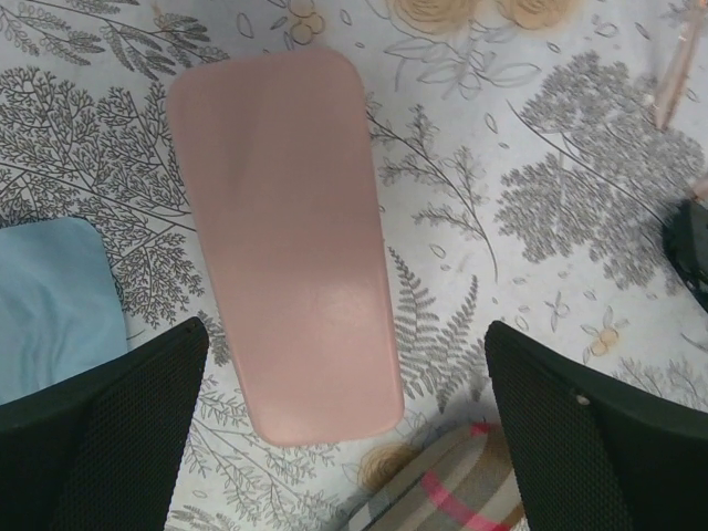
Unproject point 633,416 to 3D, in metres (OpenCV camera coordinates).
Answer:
(0.046, 0.025, 0.078)

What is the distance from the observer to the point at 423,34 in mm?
186

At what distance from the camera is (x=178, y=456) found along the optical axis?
126 mm

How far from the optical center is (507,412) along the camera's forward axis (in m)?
0.129

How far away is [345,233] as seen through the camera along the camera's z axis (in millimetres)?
180

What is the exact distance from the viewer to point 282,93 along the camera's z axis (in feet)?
0.528

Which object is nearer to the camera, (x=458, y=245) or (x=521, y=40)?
(x=521, y=40)

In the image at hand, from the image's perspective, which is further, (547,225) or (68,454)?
(547,225)

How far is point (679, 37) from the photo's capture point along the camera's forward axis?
19.3 cm

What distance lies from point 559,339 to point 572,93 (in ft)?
0.385

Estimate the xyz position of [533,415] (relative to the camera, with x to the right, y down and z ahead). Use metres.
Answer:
(0.042, 0.035, 0.111)

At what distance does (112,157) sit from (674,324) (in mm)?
278

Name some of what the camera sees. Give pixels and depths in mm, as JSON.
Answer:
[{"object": "pink case", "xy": [287, 231], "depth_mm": 178}]

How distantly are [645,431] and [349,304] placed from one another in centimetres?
13.0

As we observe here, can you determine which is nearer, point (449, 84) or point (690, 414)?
point (690, 414)

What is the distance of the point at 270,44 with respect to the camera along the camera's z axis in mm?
183

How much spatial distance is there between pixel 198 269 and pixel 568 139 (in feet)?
0.562

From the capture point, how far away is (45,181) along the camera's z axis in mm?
194
